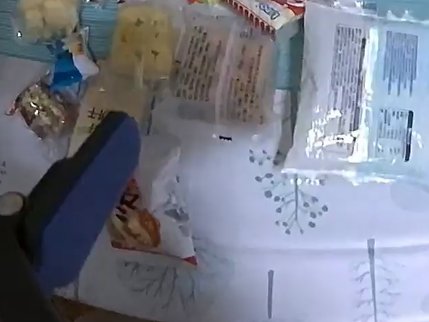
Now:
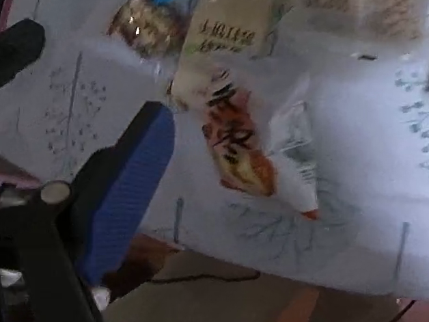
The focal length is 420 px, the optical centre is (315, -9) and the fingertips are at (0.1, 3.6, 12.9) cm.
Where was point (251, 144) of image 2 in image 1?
[138, 205]
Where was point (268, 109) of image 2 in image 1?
[149, 175]
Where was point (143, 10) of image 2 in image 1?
[40, 96]
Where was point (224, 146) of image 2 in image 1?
[116, 207]
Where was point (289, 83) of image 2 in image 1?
[164, 156]
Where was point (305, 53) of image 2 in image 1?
[176, 133]
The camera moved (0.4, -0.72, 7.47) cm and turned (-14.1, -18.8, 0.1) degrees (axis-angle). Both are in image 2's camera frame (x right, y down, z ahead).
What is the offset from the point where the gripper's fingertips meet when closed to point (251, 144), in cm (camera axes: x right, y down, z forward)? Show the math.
In image 1: (138, 205)
Lens distortion: too large to triangulate
Depth by eye ≈ 22.9 cm
Right of the camera ≈ -3.7 cm
Down from the camera ≈ 8.8 cm
Offset = (right, down, depth) - fingertips = (-3.7, 8.8, 22.9) - (0.1, 3.6, 12.9) = (-3.8, 5.2, 10.0) cm
Is that point where the fingertips would close? no
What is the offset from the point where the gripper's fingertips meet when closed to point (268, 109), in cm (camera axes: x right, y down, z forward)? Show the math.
In image 1: (149, 175)
Lens distortion: too large to triangulate
Depth by eye ≈ 22.6 cm
Right of the camera ≈ -2.7 cm
Down from the camera ≈ 6.5 cm
Offset = (right, down, depth) - fingertips = (-2.7, 6.5, 22.6) - (0.1, 3.6, 12.9) = (-2.8, 2.9, 9.7) cm
Is that point where the fingertips would close? no
